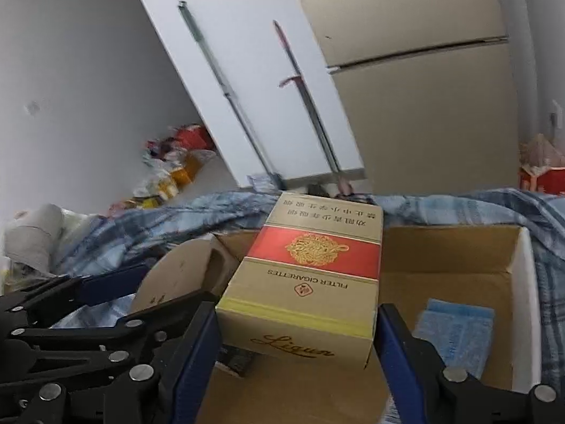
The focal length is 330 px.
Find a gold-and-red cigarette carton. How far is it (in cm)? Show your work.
Pixel: (305, 274)
Edge pixels: (238, 267), (379, 286)
Apparent size = √((379 - 238)² + (286 - 267)²) = 142 px
Actual size ≈ 5.6 cm
Distance from the camera = focal length × actual size / apparent size = 330 × 5.6 / 142 = 13.0 cm
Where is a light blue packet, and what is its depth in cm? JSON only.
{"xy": [455, 338], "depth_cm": 14.7}
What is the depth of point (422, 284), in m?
0.206
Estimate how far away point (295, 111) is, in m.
1.586
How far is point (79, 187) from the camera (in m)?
2.248
